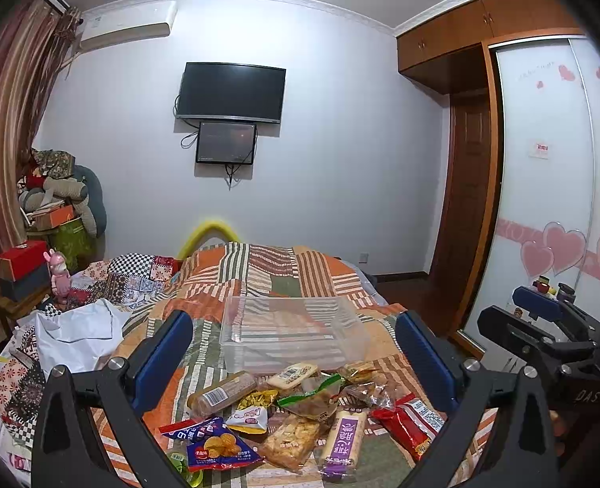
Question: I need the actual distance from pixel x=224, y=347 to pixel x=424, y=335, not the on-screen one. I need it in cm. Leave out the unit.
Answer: 32.6

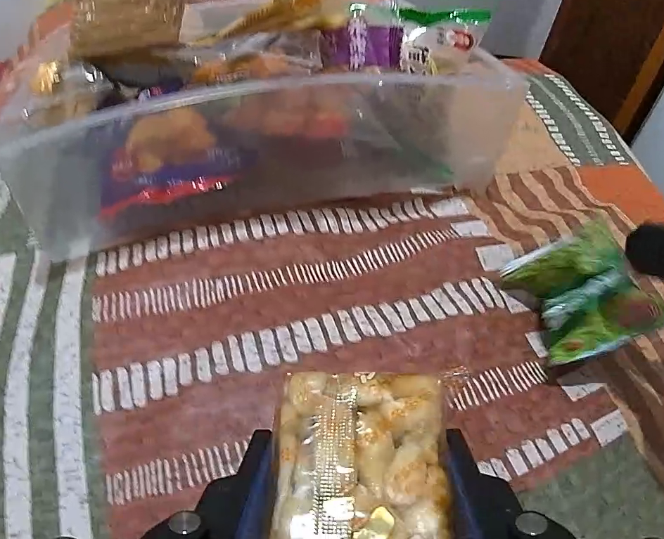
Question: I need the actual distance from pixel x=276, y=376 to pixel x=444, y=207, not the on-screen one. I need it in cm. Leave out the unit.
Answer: 13.9

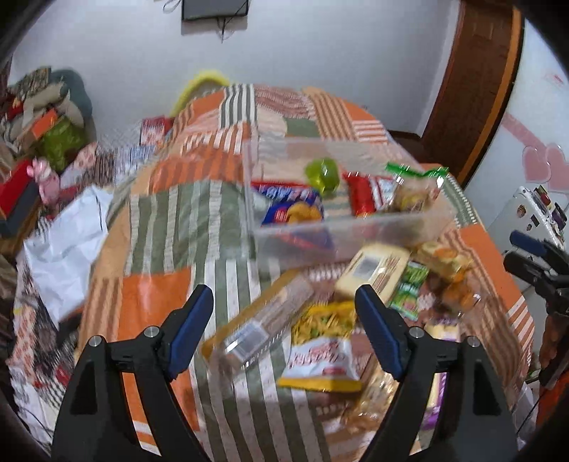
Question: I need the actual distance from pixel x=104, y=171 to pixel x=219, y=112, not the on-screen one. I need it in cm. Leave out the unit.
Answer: 56.2

